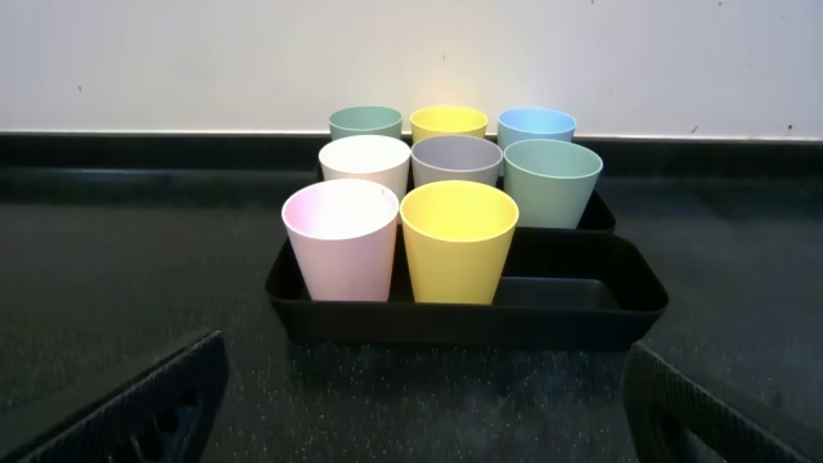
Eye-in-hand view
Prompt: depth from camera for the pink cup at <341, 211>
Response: about 30.7 centimeters

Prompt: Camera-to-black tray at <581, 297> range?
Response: about 32.9 centimeters

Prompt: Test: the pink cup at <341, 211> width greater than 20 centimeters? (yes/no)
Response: no

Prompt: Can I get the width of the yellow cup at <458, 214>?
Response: about 6.5 centimeters

